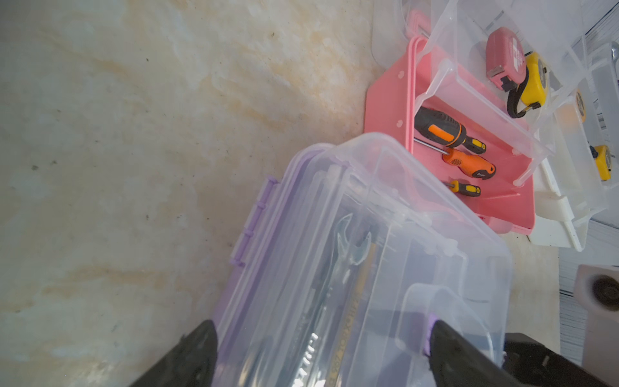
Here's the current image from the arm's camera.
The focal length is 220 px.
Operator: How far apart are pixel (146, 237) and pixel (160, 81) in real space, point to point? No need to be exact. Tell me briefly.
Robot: Best guess: 106 mm.
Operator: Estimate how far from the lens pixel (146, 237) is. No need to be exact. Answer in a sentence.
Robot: Its depth is about 147 mm.
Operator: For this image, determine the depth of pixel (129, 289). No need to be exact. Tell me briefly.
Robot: Around 141 mm.
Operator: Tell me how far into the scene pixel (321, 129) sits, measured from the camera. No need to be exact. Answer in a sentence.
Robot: It's roughly 224 mm from the lens.
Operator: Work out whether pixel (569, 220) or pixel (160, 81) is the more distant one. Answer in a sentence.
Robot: Pixel (569, 220) is the farther one.
